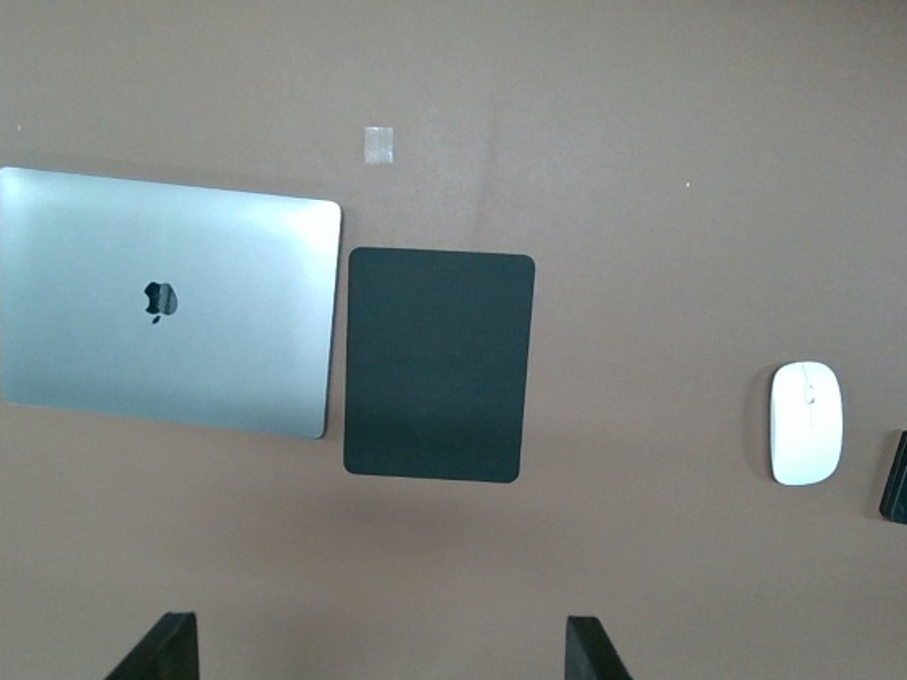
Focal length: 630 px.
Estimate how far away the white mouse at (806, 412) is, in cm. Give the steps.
True span ≈ 11.0 cm
Edge pixels: (806, 361), (806, 484)
Apparent span = 484 - 361 = 123 px
Depth = focal length · true span / apparent span = 630 · 11.0 / 123 = 56.3 cm
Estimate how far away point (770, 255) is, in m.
0.536
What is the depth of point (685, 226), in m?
0.534
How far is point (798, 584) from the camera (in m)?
0.588
